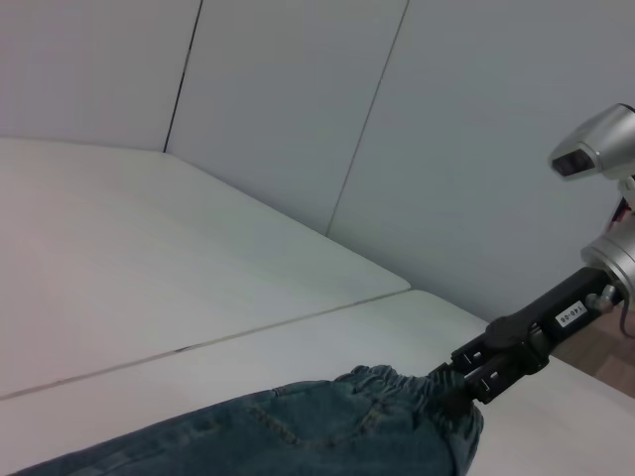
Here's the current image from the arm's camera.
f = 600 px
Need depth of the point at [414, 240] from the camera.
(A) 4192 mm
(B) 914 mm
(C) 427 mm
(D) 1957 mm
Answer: (B) 914 mm
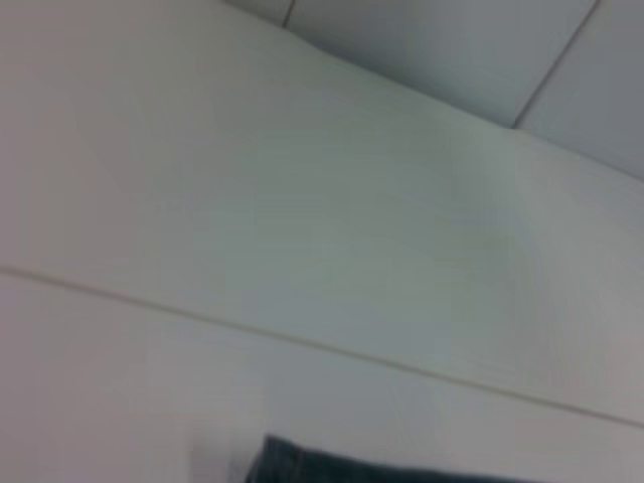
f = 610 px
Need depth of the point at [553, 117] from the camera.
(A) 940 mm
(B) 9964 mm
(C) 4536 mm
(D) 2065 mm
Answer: (A) 940 mm
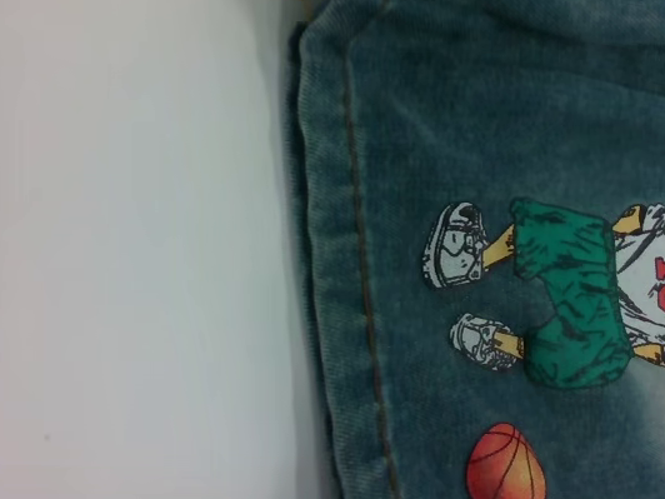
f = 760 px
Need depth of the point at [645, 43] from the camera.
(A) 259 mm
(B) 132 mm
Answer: (A) 259 mm
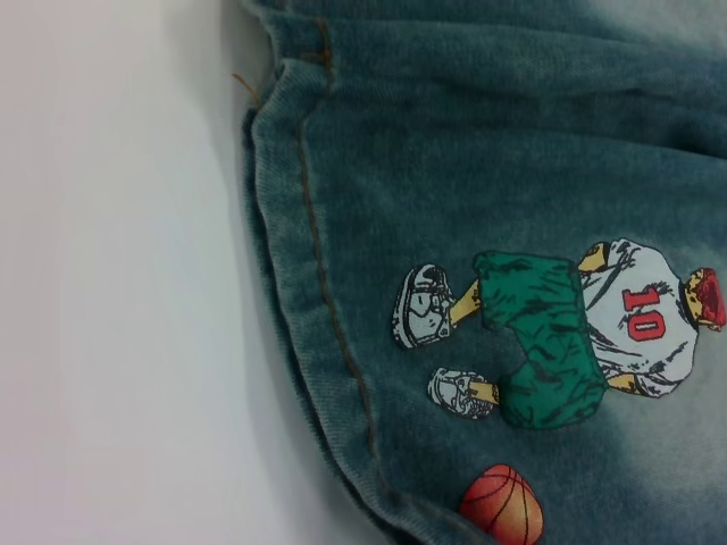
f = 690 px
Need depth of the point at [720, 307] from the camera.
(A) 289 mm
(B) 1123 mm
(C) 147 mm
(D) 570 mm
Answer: (A) 289 mm
